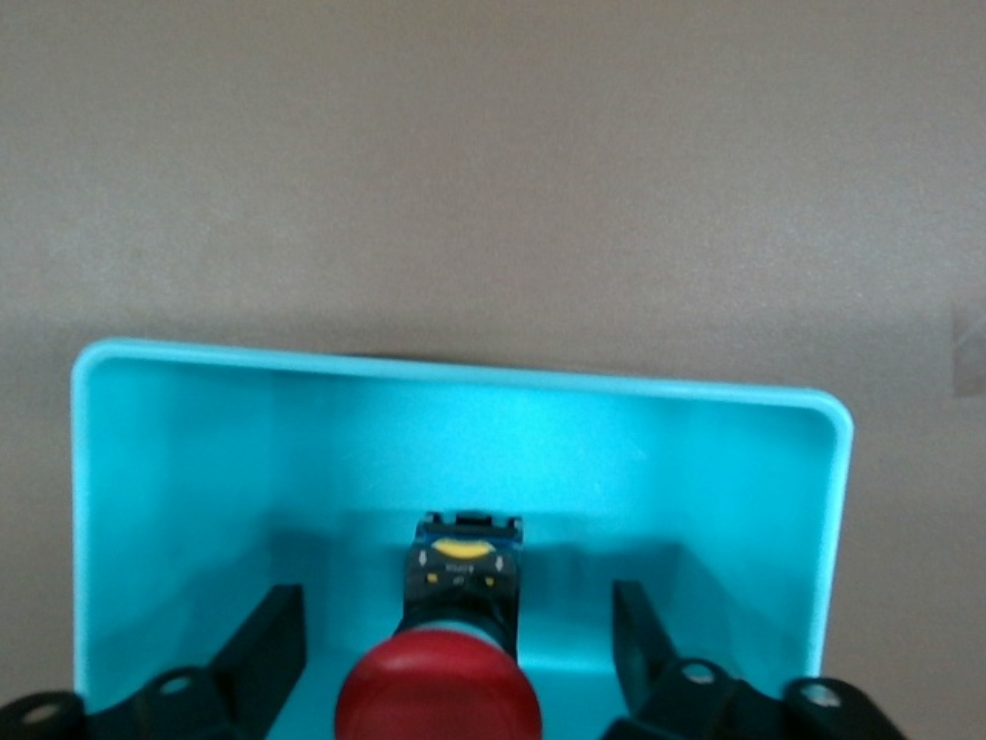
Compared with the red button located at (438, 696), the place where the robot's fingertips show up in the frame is higher.
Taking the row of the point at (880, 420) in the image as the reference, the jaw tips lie below it.
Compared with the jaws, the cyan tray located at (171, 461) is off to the left.
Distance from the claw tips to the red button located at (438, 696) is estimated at 60 mm.
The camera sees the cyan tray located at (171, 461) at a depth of 134 mm.
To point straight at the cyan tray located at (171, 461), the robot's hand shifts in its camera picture up.
